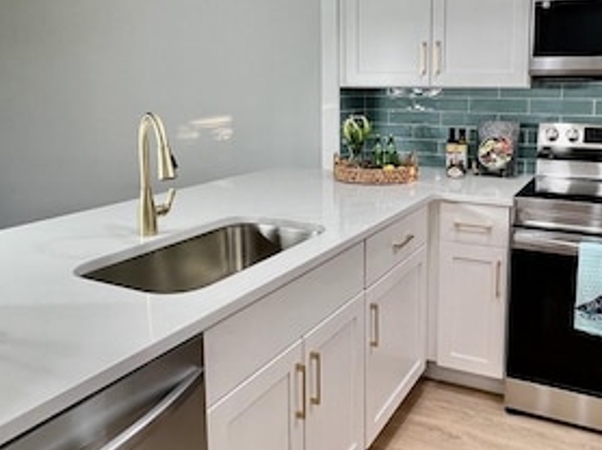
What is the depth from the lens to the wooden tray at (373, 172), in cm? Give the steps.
Edge pixels: (332, 171), (418, 170)
Real size across the view: about 38.4 cm
Apparent size = sqrt((418 - 332)^2 + (171 - 170)^2) = 86 px
Focal length: about 560 px
Distance = focal length * real size / apparent size = 560 * 38.4 / 86 = 250.0 cm
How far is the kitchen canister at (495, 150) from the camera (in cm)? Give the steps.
Edge pixels: (497, 119), (497, 175)
Real size across the view: about 26.6 cm
Apparent size = 175 - 119 = 56 px
Distance = focal length * real size / apparent size = 560 * 26.6 / 56 = 266.0 cm
